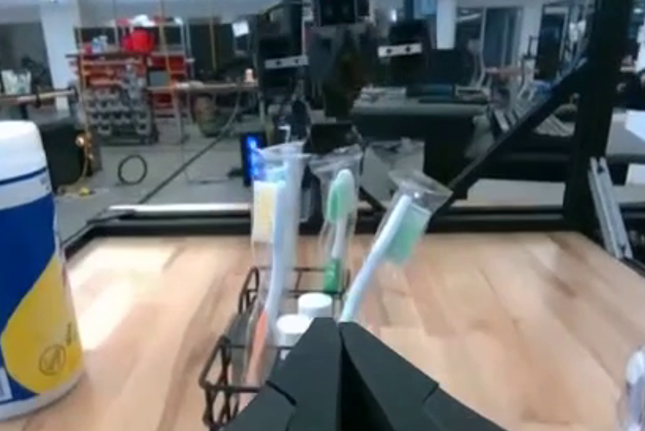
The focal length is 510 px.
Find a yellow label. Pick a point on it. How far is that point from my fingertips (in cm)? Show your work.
Where the fingertips would meet: pixel (337, 343), depth: about 11.0 cm
Yellow label: pixel (41, 344), depth: about 38.4 cm
Ahead = object depth - fingertip depth = 38.4 - 11.0 = 27.4 cm
Right of the fingertips: about -19.8 cm
Down from the fingertips: about 5.0 cm
Straight-line distance = sqrt(ahead^2 + right^2 + down^2) = sqrt(27.4^2 + (-19.8)^2 + 5.0^2) = 34.2 cm
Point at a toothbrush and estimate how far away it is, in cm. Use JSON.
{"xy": [402, 231], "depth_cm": 23.9}
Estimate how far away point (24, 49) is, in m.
4.21
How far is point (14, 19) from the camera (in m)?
4.17
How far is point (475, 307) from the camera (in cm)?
52.8
